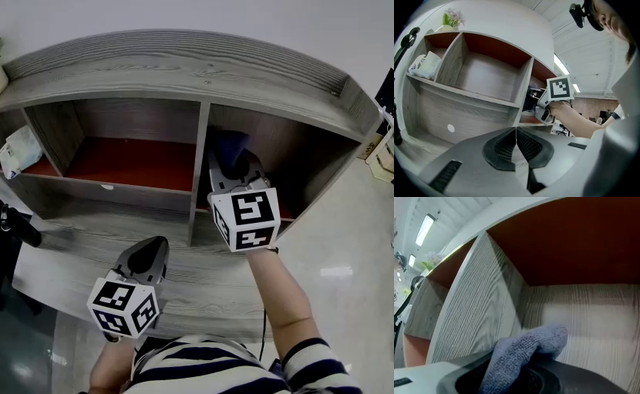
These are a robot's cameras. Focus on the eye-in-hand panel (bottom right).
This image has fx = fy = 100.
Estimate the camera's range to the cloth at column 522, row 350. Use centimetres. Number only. 6.0
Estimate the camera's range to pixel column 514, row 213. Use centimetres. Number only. 8.2
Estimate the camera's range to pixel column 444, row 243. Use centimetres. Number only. 186.2
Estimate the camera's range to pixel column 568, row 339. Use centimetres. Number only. 13.0
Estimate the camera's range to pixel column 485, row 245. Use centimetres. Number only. 10.1
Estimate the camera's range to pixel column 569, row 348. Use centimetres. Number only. 12.4
